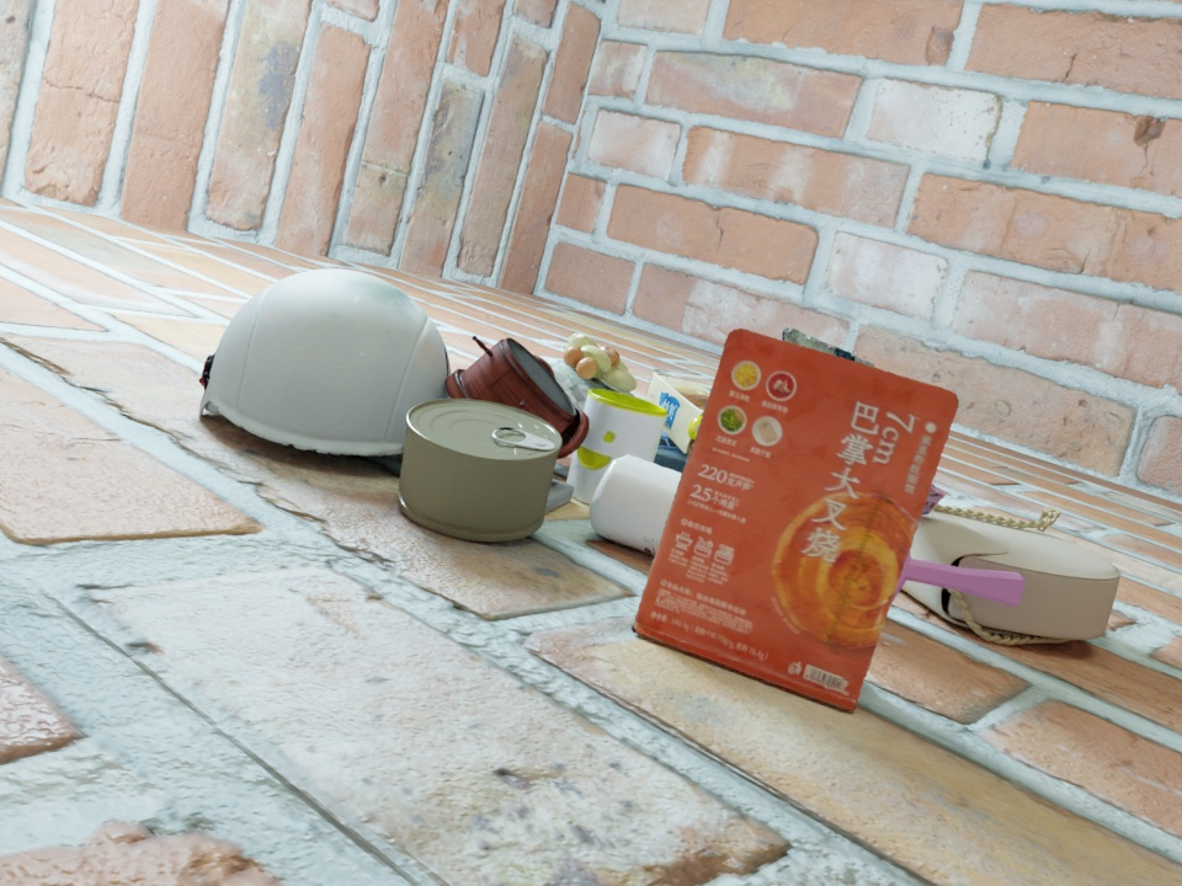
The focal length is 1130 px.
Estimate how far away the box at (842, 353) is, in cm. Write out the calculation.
Edges: (792, 328), (936, 506)
Real size ≈ 21.2 cm
Size in pixels = √((936 − 792)² + (506 − 328)²) = 229 px
Distance from the camera = focal length × real size / size in pixels = 1130 × 21.2 / 229 = 104.6 cm
